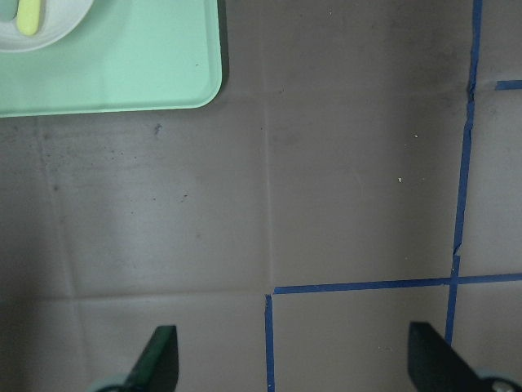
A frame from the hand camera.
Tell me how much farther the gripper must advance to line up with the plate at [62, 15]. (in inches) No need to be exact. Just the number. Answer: 10
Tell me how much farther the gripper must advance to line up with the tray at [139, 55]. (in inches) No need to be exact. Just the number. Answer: 10
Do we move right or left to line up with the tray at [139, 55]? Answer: left
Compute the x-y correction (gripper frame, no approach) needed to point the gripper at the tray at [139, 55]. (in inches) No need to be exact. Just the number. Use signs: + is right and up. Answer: -6, 7
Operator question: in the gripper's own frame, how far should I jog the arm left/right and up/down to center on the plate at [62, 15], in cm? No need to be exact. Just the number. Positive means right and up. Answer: -22, 22
